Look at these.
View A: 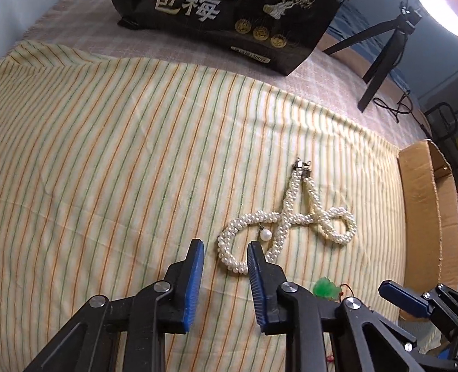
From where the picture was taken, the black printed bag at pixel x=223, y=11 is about 16 cm away.
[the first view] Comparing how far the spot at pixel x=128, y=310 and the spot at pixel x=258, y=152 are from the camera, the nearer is the spot at pixel x=128, y=310.
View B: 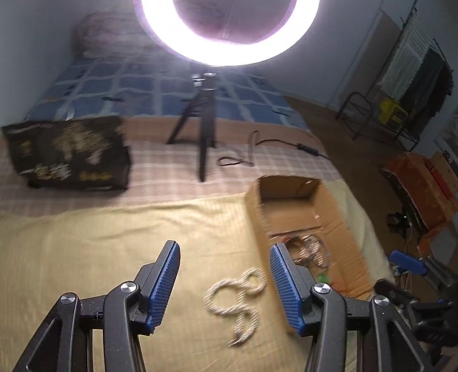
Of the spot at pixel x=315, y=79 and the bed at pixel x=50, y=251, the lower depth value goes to the bed at pixel x=50, y=251.
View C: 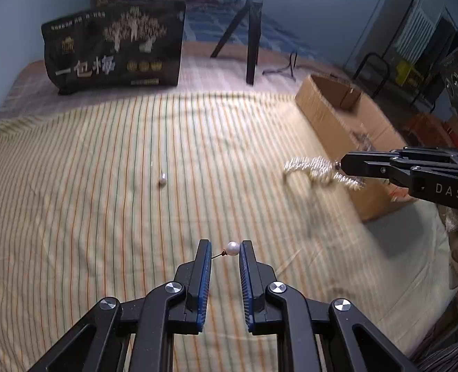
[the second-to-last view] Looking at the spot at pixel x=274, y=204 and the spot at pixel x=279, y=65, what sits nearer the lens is the spot at pixel x=274, y=204.
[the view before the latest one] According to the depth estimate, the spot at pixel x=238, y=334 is 25 cm from the camera.
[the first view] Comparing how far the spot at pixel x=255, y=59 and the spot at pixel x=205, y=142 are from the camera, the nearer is the spot at pixel x=205, y=142.
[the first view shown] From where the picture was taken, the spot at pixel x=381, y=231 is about 20 cm away.
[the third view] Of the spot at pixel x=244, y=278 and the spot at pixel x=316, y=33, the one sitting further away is the spot at pixel x=316, y=33.
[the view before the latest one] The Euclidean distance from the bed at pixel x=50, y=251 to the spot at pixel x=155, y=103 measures 50 cm.
